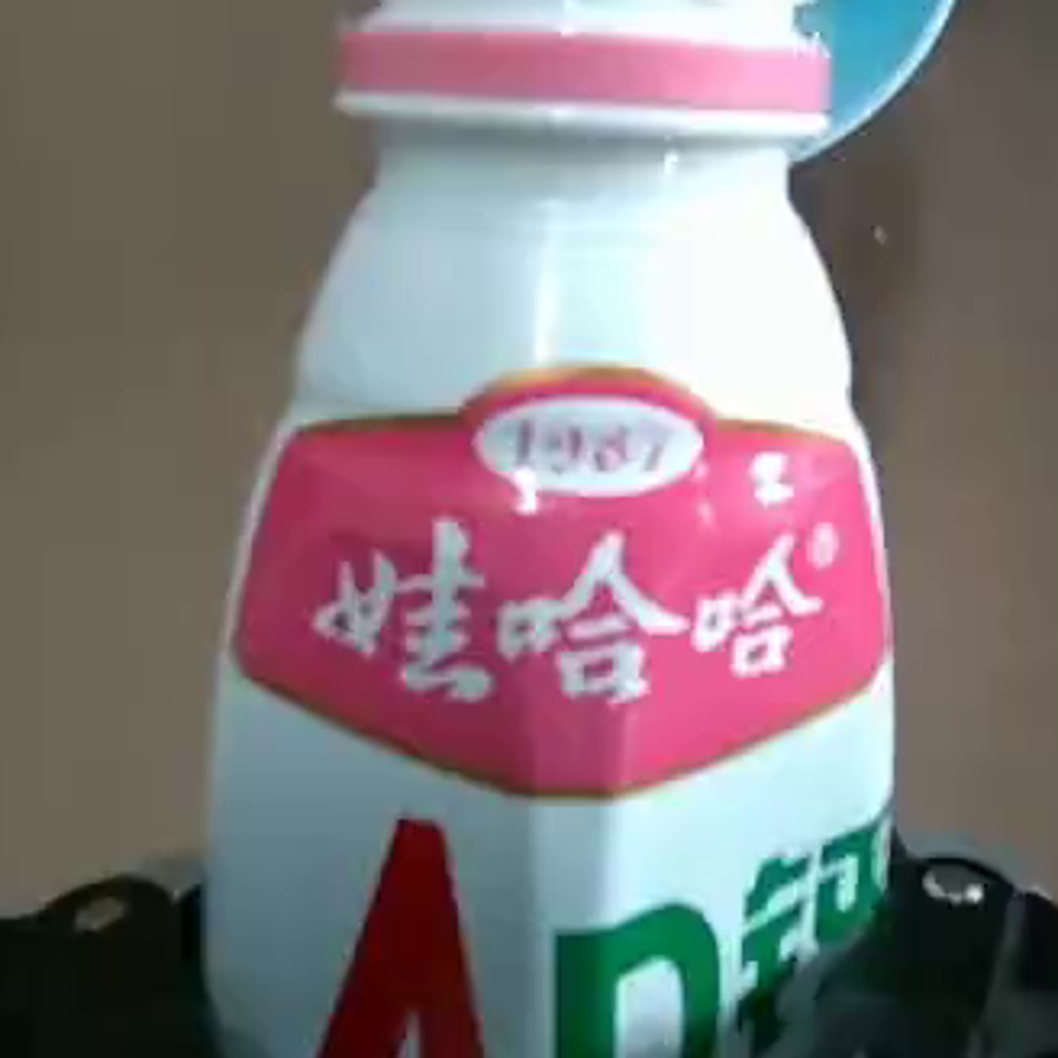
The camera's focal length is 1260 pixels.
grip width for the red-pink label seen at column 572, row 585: 2.8 cm
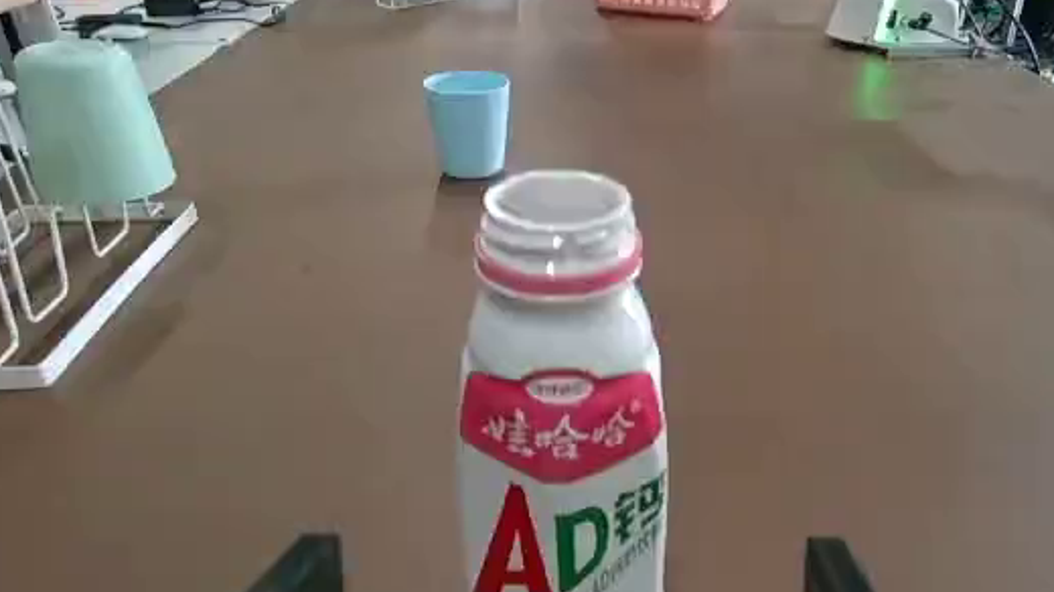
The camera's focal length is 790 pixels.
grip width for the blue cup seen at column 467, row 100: 6.6 cm
